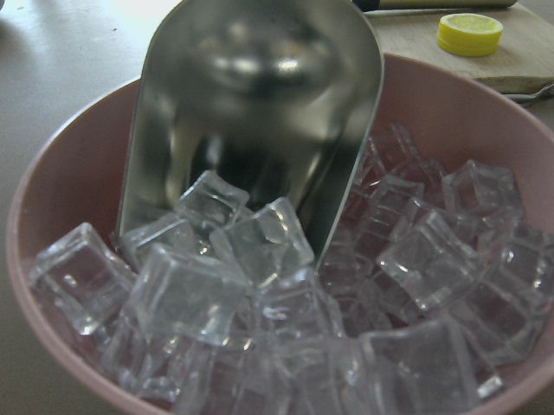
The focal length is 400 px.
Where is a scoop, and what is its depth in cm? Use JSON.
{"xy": [260, 90], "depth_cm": 18.3}
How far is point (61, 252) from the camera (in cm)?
12.0
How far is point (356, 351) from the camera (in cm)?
9.7
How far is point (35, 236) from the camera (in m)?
0.134
